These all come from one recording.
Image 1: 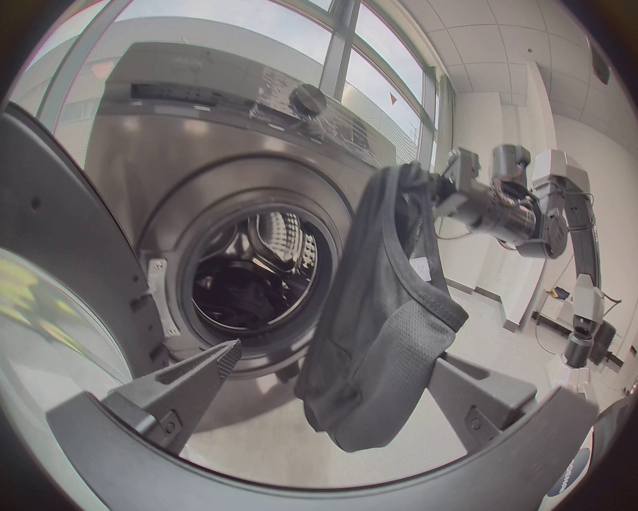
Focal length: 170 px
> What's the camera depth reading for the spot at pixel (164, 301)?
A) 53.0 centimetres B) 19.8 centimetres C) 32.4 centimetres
B)
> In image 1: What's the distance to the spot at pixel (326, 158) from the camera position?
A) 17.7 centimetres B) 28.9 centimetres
B)
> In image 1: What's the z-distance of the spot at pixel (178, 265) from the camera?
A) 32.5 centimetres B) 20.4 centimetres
B)
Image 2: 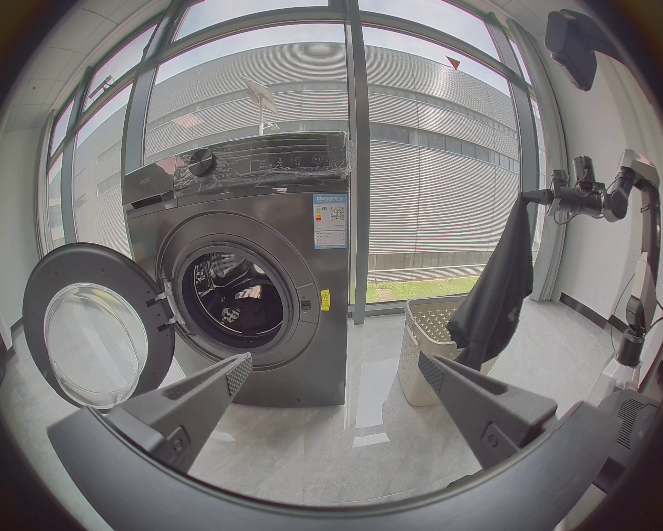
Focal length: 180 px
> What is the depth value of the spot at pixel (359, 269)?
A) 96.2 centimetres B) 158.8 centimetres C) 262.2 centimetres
A)
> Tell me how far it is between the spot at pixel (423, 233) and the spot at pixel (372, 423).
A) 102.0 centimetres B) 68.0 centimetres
A)
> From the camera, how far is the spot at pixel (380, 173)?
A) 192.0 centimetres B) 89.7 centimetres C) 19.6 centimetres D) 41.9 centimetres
B)
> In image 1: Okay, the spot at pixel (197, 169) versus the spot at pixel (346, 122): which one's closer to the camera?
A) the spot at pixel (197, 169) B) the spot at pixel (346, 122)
A)
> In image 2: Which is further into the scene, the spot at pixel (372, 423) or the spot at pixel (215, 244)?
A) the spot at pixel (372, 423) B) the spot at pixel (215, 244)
A)
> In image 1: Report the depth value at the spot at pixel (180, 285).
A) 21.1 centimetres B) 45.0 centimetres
A)
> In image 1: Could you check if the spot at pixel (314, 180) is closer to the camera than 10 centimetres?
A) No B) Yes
A)
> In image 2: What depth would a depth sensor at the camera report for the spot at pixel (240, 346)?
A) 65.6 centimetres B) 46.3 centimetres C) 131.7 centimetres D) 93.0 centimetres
B)
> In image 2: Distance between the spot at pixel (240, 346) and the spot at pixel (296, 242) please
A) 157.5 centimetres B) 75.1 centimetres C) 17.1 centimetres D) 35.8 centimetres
D)
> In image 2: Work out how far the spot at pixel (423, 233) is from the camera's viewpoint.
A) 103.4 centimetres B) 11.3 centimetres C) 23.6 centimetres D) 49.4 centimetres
A)
